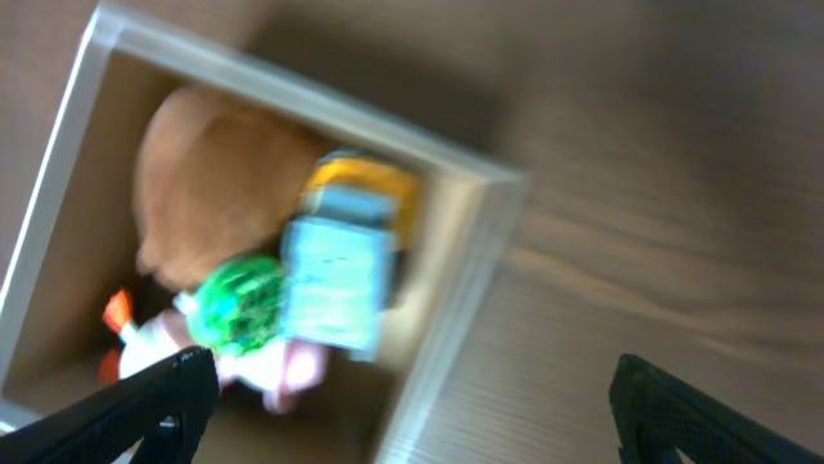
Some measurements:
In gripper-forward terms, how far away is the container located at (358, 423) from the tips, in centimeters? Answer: 13.4
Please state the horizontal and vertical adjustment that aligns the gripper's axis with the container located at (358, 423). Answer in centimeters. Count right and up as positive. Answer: -3.5, -16.9
